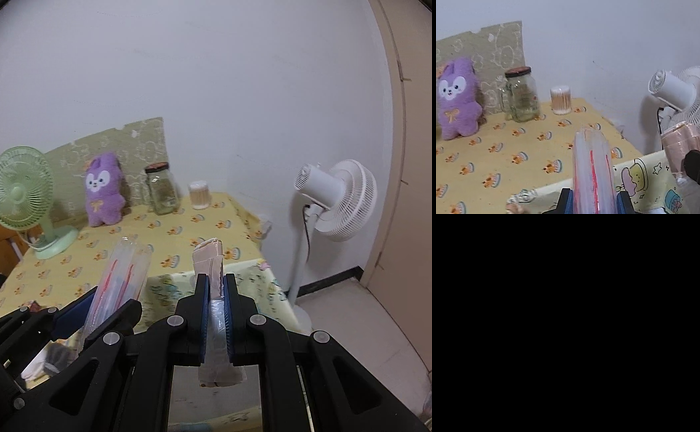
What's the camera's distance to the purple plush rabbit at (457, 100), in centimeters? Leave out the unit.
49.2
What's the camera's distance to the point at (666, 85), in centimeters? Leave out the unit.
59.1
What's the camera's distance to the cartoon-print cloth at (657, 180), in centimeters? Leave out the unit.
21.0
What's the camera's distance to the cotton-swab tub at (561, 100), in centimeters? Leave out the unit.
56.3
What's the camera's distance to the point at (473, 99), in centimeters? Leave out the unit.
52.7
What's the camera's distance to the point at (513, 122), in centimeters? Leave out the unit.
55.9
